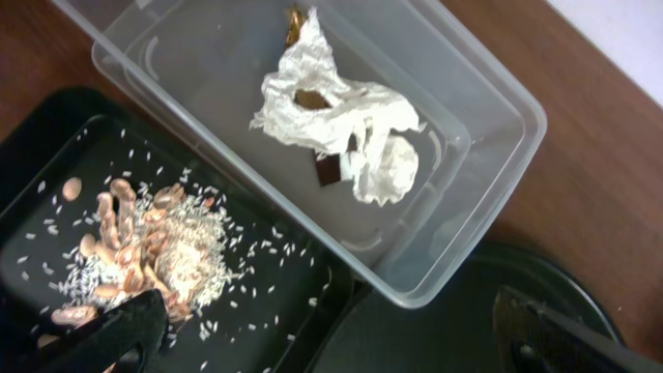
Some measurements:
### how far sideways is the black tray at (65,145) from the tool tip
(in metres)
It comes to 0.218 metres to the left.

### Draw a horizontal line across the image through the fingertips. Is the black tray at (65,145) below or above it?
In the image, the black tray at (65,145) is above the fingertips.

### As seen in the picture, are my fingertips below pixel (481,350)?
No.

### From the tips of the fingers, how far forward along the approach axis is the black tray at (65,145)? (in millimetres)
Roughly 189 millimetres.

